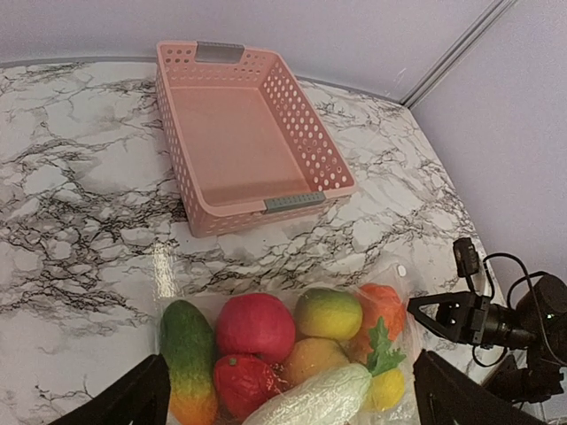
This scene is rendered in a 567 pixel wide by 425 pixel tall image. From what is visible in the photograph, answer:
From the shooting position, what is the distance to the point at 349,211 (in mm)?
470

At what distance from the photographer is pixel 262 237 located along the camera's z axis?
37.8 centimetres

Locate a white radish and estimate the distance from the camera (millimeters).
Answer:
(310, 399), 200 millimeters

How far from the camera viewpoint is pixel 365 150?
57.4 centimetres

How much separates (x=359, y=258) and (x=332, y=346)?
19.1 centimetres

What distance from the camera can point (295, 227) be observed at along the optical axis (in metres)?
0.407

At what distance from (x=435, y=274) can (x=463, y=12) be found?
0.642 metres

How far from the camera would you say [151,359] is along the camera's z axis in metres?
0.086

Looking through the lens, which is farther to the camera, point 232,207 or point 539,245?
point 539,245

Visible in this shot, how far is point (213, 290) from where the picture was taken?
0.317m

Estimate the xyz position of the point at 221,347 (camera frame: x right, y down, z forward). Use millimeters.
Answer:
(-59, 113, 244)

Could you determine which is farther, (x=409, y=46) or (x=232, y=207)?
(x=409, y=46)

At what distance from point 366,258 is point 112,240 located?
1.135 feet

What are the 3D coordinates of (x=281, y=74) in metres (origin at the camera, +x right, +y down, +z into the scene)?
(-0.013, -0.238, 0.457)

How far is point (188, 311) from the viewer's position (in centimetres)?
24.1

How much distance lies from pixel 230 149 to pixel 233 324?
261 mm

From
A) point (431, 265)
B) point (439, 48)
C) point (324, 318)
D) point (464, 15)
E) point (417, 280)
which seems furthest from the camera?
point (439, 48)

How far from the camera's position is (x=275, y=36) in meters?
0.521
